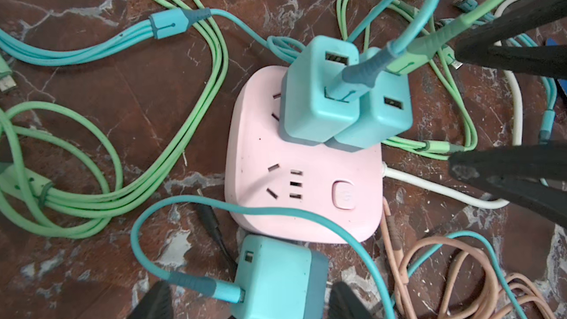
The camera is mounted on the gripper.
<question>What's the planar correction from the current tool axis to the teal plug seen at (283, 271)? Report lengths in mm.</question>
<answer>19 mm right / 44 mm down</answer>
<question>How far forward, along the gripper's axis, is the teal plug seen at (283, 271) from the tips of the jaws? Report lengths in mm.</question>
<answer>around 47 mm</answer>
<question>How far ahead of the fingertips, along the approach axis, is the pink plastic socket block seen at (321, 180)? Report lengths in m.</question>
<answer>around 0.08 m</answer>
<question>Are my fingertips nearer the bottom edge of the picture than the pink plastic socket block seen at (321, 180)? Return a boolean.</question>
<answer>true</answer>
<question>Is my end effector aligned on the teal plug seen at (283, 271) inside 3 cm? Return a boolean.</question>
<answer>false</answer>
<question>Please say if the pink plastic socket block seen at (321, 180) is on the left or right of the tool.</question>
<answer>right</answer>
